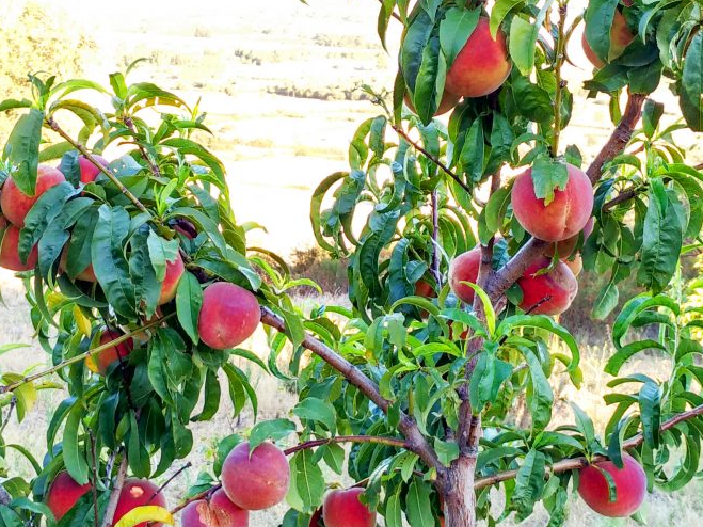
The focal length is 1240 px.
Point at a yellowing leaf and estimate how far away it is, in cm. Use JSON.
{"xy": [142, 517], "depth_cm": 129.1}
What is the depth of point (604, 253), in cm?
146.0
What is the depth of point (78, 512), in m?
1.538
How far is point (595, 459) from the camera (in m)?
1.488
